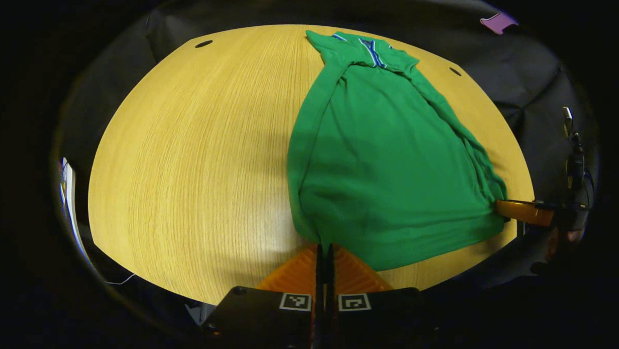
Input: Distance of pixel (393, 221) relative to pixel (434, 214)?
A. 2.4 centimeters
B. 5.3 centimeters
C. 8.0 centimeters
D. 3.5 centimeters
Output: B
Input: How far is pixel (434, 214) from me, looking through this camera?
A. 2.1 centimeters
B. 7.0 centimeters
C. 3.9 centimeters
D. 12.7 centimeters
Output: D
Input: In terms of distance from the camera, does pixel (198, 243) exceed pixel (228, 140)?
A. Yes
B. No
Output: B
